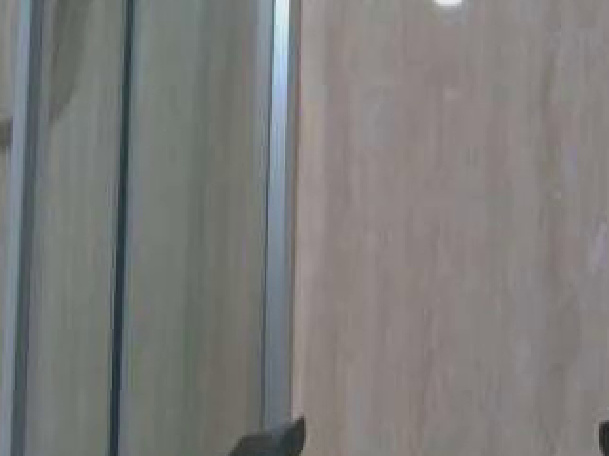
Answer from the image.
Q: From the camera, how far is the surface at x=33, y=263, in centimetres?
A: 43.2 centimetres
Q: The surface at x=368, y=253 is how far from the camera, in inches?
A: 31.6 inches
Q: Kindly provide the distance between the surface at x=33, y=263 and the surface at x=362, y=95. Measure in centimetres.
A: 49.2 centimetres
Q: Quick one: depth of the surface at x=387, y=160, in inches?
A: 31.9 inches
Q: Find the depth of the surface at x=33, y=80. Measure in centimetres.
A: 43.4 centimetres
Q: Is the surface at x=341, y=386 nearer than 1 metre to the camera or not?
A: yes
